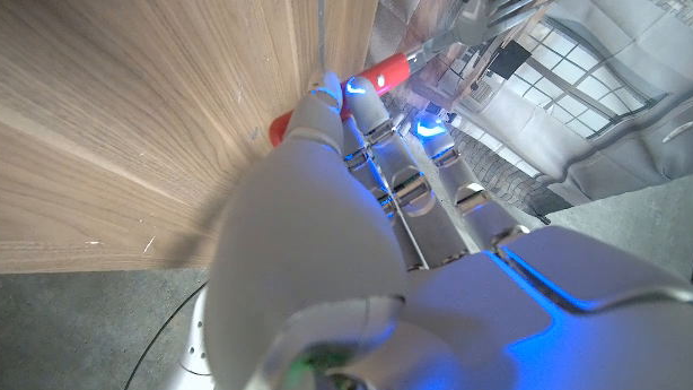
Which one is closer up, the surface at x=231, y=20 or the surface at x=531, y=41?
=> The surface at x=231, y=20
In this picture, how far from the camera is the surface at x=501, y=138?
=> About 0.785 meters
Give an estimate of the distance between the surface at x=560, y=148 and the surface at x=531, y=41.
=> About 0.311 meters
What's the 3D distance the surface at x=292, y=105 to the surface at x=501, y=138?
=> About 0.645 meters
